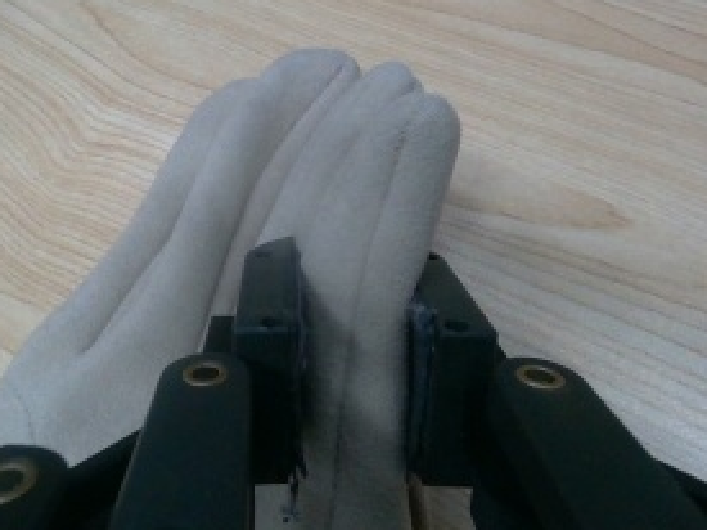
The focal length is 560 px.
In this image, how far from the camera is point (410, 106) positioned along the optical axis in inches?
3.97

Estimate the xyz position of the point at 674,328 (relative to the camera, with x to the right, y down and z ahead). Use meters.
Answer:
(0.069, 0.014, 0.130)

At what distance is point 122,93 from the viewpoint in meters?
0.170

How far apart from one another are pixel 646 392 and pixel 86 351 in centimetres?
11.9

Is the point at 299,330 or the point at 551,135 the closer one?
the point at 299,330

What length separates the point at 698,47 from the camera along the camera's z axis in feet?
0.548

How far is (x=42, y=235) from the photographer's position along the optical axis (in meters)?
0.146

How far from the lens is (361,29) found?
0.583ft

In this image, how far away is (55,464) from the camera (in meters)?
0.057

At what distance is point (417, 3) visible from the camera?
18.2 centimetres

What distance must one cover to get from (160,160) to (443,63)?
0.088 metres

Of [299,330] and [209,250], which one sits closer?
[299,330]

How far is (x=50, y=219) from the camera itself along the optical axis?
149 mm

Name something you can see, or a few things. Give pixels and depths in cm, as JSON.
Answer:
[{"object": "glove", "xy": [307, 189], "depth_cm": 12.1}]

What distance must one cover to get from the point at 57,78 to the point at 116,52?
0.021 m

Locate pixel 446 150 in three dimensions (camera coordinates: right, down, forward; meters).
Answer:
(0.015, -0.020, 0.099)

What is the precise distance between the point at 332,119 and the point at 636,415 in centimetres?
9.3

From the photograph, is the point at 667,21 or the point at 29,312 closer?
the point at 29,312
